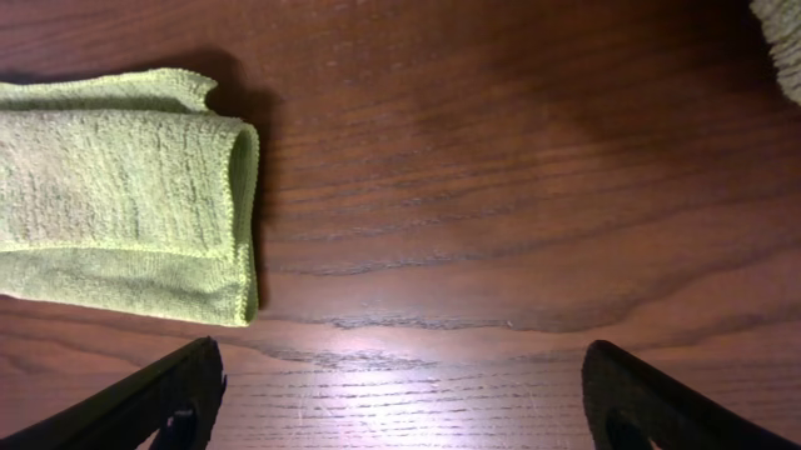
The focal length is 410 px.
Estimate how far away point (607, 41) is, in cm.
15.2
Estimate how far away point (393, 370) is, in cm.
18.8
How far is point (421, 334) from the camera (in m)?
0.18
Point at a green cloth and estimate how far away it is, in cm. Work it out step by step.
Location: (129, 166)
Edge pixels: (129, 74), (129, 311)
Size in the image = 311 - 74 = 237 px
Real size ~ 11.8 cm
Depth = focal length * real size / size in the image = 410 * 11.8 / 237 = 20.4 cm
